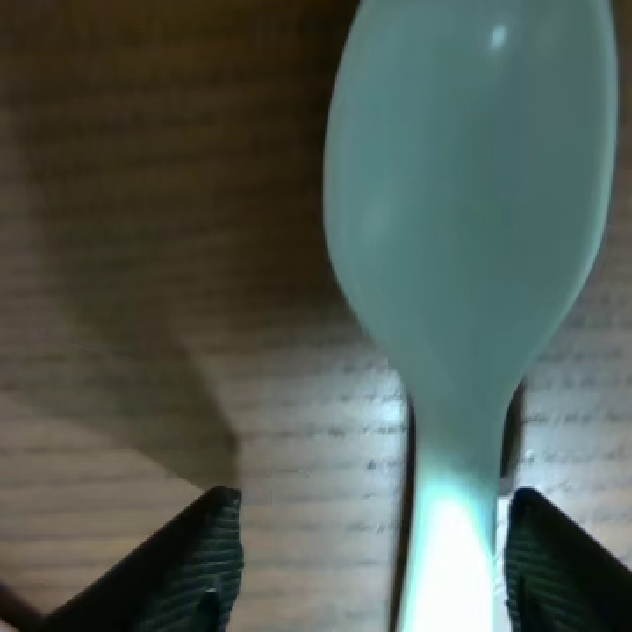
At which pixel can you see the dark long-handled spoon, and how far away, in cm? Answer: I don't see the dark long-handled spoon anywhere in the frame.
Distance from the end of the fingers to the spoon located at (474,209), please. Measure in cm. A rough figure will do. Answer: The gap is 6 cm.
